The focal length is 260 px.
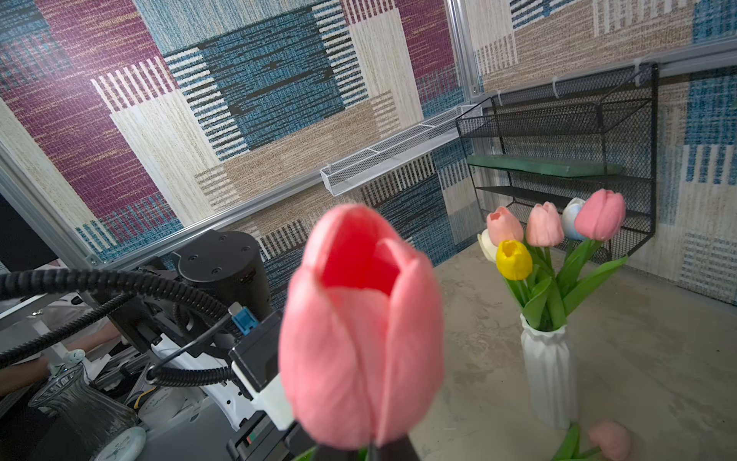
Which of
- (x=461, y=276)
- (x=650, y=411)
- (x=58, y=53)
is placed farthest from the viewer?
(x=461, y=276)

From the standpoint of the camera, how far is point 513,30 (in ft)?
1.916

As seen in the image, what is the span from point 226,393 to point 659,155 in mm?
838

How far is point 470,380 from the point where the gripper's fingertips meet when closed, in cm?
49.5

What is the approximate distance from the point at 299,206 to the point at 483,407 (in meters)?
0.570

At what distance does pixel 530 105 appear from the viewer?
591 mm

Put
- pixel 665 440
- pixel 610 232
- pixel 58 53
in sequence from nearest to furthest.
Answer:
pixel 610 232, pixel 665 440, pixel 58 53

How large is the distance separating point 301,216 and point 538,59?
2.128 feet

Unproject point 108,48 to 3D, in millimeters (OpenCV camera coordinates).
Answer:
(-490, -320, 493)

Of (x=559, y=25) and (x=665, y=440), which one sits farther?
(x=559, y=25)

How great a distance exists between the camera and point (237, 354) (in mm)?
160

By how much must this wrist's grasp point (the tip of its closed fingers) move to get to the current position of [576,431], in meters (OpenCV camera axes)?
(0.303, 0.220, 0.274)

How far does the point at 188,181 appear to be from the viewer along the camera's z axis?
594 mm

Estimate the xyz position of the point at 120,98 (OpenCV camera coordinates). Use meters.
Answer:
(-0.489, -0.242, 0.518)

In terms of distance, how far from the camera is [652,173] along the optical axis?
45.8 centimetres

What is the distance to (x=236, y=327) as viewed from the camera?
0.178 metres

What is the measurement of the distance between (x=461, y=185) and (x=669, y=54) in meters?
0.498

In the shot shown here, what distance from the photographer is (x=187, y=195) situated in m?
0.601

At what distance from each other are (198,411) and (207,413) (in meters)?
0.039

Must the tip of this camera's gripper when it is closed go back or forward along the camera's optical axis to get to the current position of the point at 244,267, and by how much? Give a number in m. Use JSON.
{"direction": "forward", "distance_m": 0.117}

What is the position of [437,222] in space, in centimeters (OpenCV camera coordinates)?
(24.1, -1.9, 85.1)

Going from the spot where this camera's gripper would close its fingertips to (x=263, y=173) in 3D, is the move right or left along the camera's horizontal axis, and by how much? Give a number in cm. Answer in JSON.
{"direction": "left", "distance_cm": 25.1}

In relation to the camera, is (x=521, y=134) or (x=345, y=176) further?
(x=345, y=176)

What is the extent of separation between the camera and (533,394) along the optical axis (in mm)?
389

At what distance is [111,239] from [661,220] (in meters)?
1.137

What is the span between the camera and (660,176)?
475mm
